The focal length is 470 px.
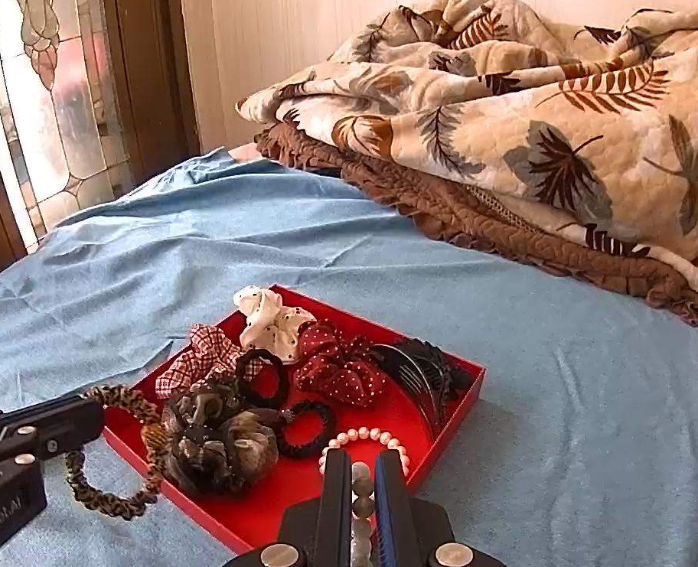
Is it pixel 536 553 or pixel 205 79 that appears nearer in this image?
pixel 536 553

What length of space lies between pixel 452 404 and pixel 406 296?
17.4 cm

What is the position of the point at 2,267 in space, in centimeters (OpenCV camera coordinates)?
(-81.5, -6.4, 88.8)

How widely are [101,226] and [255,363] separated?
1.562 ft

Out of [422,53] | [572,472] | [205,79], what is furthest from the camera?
[205,79]

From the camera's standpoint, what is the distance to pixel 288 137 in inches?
33.15

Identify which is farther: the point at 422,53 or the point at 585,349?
the point at 422,53

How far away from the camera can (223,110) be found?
1.322 meters

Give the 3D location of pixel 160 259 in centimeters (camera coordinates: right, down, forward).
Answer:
(-25.1, -3.7, 59.2)

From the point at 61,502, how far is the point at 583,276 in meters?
0.626

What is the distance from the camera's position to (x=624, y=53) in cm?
56.6

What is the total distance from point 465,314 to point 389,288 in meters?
0.094

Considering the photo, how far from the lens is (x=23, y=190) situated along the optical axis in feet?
2.973

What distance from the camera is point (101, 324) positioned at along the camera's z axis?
48.7 centimetres

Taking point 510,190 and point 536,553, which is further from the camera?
point 510,190

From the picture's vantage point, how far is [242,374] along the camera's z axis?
37.3 cm

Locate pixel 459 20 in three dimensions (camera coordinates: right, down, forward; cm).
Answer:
(19.9, -49.2, 75.3)

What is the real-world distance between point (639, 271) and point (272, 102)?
0.715 m

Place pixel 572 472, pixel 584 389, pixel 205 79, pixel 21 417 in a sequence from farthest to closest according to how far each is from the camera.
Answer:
pixel 205 79, pixel 584 389, pixel 572 472, pixel 21 417

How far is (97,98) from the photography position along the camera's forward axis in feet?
3.293

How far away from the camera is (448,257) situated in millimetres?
605

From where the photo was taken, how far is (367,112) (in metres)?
0.736

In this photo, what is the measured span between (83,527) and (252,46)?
1208mm
